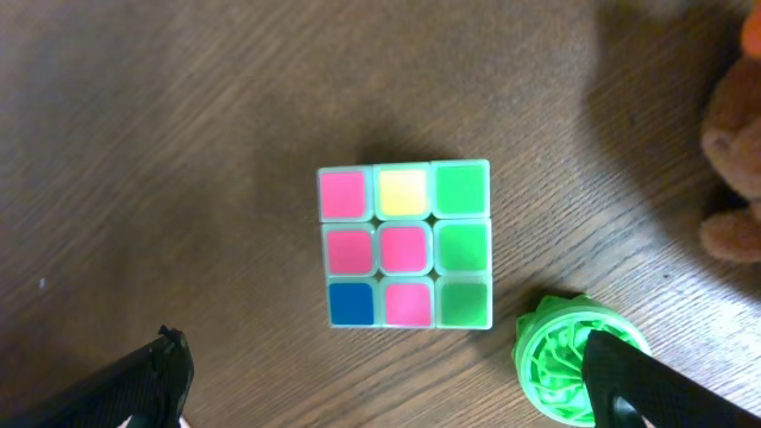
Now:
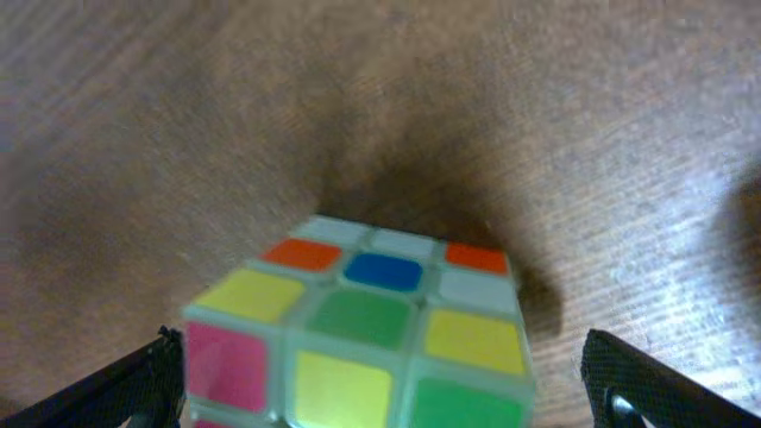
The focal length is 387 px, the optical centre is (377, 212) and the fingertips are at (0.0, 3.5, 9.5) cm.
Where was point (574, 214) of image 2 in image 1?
[507, 131]
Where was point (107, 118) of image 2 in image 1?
[214, 135]
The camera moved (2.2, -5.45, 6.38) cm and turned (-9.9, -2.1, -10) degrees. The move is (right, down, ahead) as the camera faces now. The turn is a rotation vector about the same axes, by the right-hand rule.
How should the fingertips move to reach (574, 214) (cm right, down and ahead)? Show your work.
Same point in image 1: (507, 131)
Lens distortion: small
With the camera's turn undone = (507, 131) rotated by (9.9, 2.1, 10) degrees = (549, 84)
Disparity in y = 84 - 214 = -130 px
Pixels from centre = 84 - 212 = -128 px
Depth = (focal length * move down - pixels from centre * move ahead) / disparity = (387 * (-5.45) - (-128) * 6.38) / (-130) = (-2109.15 - (-816.64)) / (-130) = -1292.51 / (-130) = 9.9 cm
Right of the camera = (x - centre x) * depth / focal length = (574 - 377) * 9.9 / 387 = 5.0 cm
Down from the camera = (y - centre y) * depth / focal length = (214 - 212) * 9.9 / 387 = 0.1 cm
From the fingertips = (right, down, depth) - fingertips = (5.0, 0.1, 9.9) - (0.0, 3.5, 9.5) = (5.0, -3.4, 0.4) cm
Between the fingers? no
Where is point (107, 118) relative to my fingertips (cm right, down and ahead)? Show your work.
Same point in image 1: (214, 135)
Lens distortion: small
With the camera's turn undone = (214, 135) rotated by (9.9, 2.1, 10) degrees = (244, 36)
Disparity in x = 244 - 107 = 137 px
Pixels from centre = 244 - 377 = -133 px
Depth = (focal length * move right - pixels from centre * move ahead) / disparity = (387 * 2.2 - (-133) * 6.38) / 137 = (851.4 - (-848.54)) / 137 = 1699.94 / 137 = 12.4 cm
Right of the camera = (x - centre x) * depth / focal length = (107 - 377) * 12.4 / 387 = -8.7 cm
Down from the camera = (y - centre y) * depth / focal length = (118 - 212) * 12.4 / 387 = -3.0 cm
From the fingertips = (right, down, depth) - fingertips = (-8.7, -3.0, 12.4) - (0.0, 3.5, 9.5) = (-8.7, -6.5, 2.9) cm
Between the fingers? no
